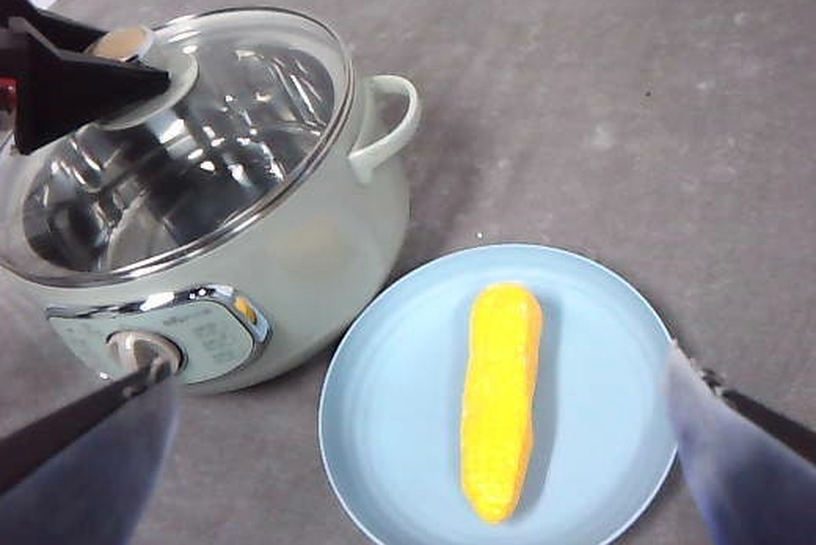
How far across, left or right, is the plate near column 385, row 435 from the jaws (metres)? 0.023 metres to the left.
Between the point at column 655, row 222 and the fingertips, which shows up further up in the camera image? The point at column 655, row 222.
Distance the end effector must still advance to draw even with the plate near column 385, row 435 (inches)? 8.8 inches.
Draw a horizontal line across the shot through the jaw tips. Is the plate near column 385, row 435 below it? Yes.
